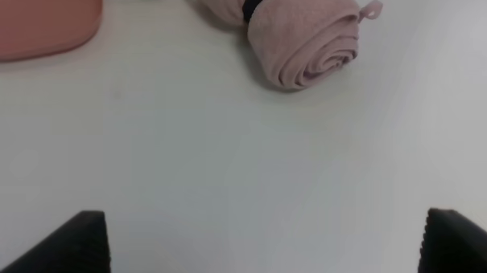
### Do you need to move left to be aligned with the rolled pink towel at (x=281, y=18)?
No

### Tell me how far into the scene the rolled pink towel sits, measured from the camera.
I'd estimate 39.8 cm.

